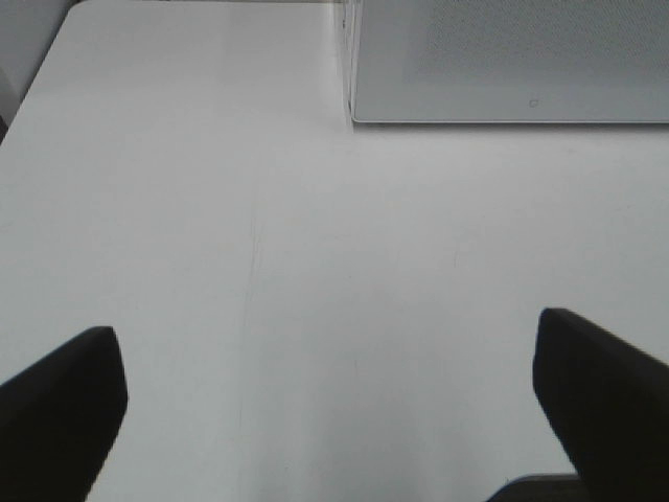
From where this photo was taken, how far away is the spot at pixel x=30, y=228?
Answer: Depth: 43.8cm.
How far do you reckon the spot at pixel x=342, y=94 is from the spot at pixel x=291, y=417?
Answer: It's about 34.3cm.
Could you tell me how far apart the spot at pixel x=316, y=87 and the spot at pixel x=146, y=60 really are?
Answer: Around 19.5cm, point to point.
